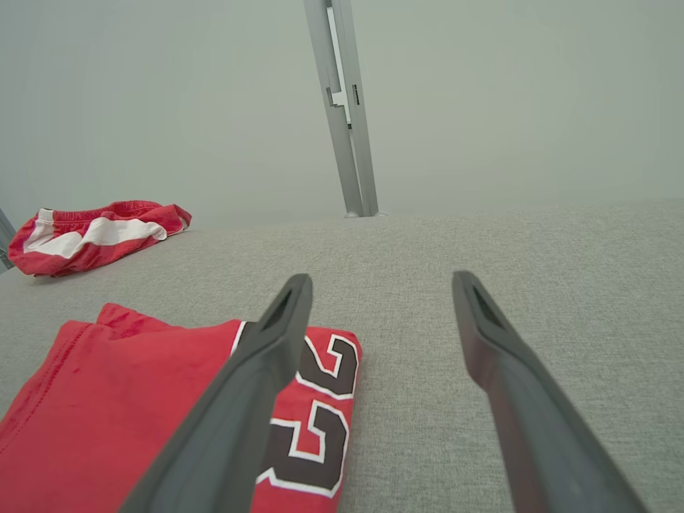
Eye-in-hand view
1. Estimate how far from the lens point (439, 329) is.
~25.4 cm
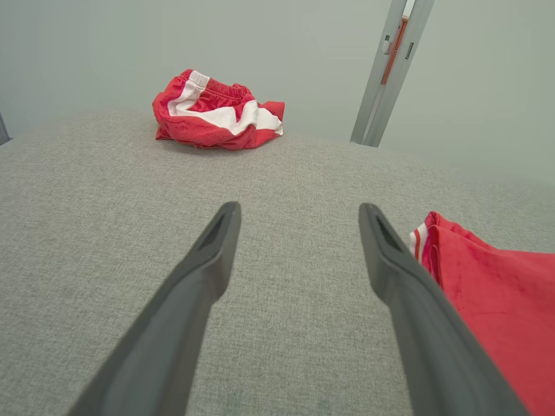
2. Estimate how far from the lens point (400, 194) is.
~33.4 cm
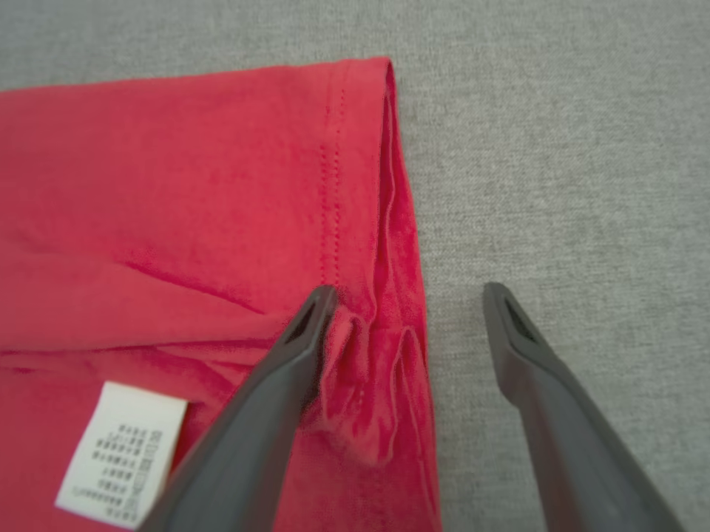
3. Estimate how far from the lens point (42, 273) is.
~11.3 cm
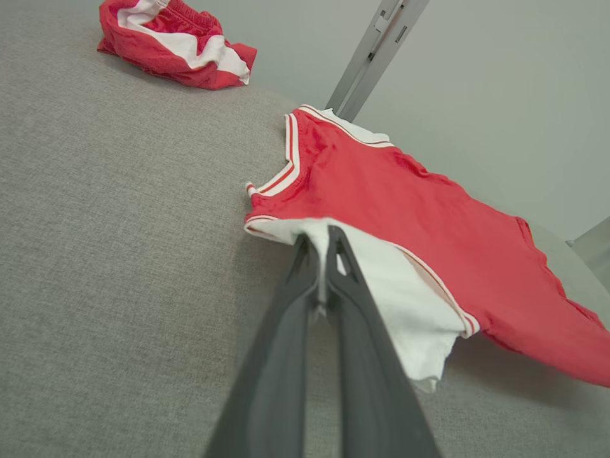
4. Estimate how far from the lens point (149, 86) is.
~30.9 cm
